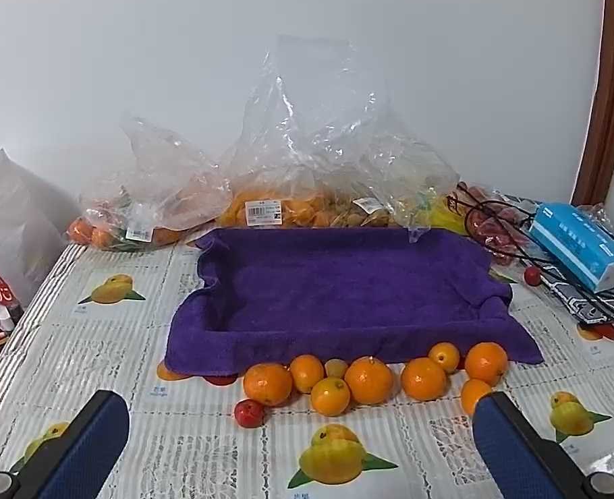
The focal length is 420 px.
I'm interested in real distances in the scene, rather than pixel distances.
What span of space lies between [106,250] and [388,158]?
41.5cm

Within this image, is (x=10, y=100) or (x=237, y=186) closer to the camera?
(x=237, y=186)

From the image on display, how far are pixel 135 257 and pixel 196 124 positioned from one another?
0.808 feet

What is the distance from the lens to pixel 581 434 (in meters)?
0.305

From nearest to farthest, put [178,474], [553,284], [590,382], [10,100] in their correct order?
[178,474]
[590,382]
[553,284]
[10,100]

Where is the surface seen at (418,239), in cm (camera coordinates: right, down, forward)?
(15.6, -1.6, 56.7)

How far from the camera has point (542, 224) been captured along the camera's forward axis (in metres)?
0.570

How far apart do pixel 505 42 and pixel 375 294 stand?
509 millimetres

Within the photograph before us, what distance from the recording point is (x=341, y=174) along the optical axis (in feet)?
1.946

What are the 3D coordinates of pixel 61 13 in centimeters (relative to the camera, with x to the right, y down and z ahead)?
(-40.0, -39.8, 51.4)

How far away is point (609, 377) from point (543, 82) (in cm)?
54.0

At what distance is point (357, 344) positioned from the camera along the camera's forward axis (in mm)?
387

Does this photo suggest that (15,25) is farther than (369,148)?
Yes

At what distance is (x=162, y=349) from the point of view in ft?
1.327

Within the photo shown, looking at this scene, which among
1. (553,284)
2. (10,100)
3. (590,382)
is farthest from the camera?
(10,100)

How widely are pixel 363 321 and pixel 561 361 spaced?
0.782ft

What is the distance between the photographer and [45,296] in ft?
1.526

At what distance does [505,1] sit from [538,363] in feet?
1.931

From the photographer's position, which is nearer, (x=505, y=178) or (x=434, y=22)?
(x=434, y=22)

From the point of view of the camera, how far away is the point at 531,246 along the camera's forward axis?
22.22 inches

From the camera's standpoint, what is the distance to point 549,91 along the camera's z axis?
0.648 meters

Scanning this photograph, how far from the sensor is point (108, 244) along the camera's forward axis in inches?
21.71

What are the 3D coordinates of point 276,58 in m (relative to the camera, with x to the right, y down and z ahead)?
(-0.036, -0.231, 0.461)
